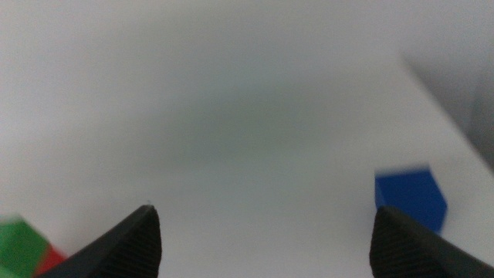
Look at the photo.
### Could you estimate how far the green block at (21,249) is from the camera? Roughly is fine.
32 cm

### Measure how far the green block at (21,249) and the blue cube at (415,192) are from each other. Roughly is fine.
36 cm

